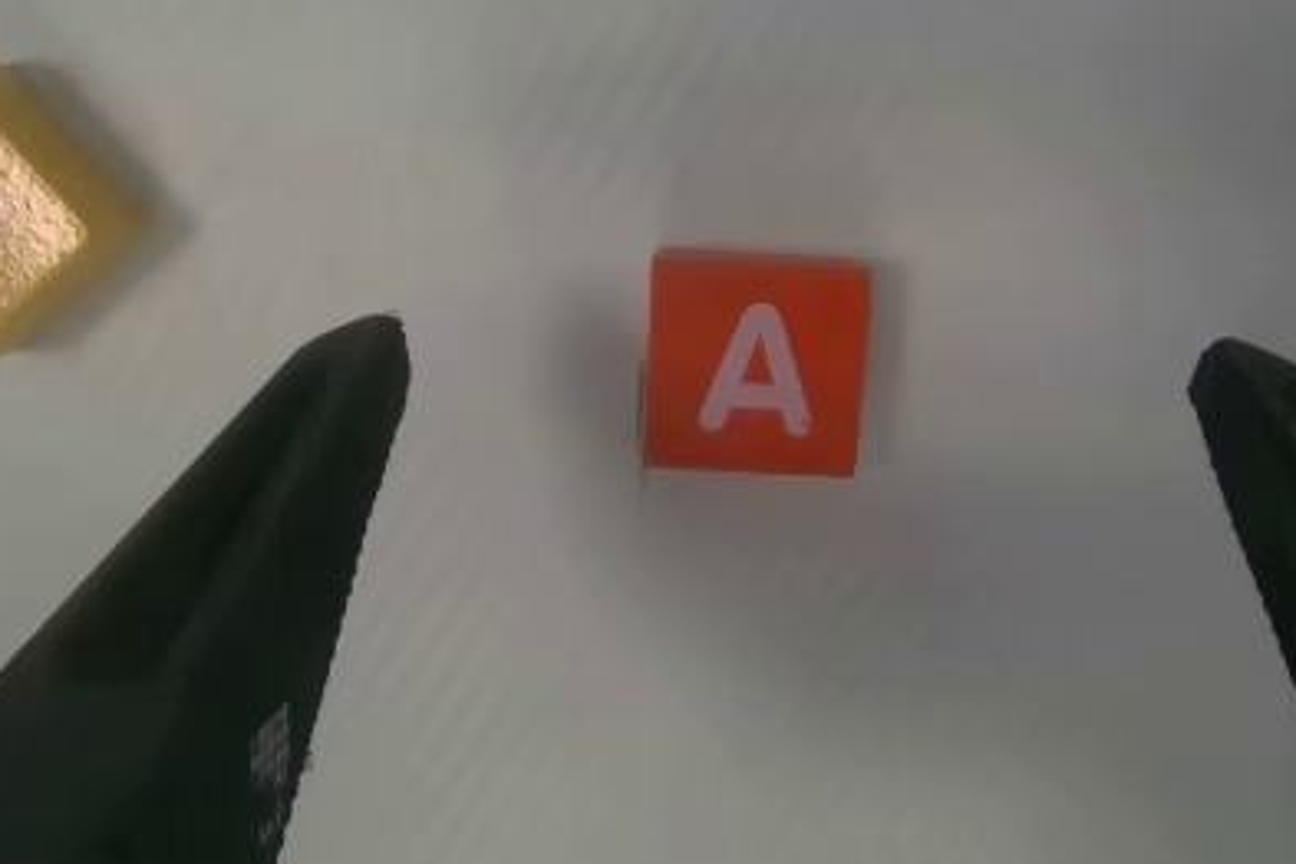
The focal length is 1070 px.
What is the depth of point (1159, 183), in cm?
15.5
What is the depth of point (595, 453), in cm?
16.0
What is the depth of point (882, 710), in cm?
17.1
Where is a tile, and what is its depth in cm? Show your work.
Pixel: (763, 364)
Endpoints: (651, 358), (865, 368)
Span in pixels = sqrt((865 - 651)**2 + (368 - 358)**2) = 214 px
Actual span ~ 2.9 cm
Distance from the camera = focal length * actual span / span in pixels = 1070 * 2.9 / 214 = 14.5 cm
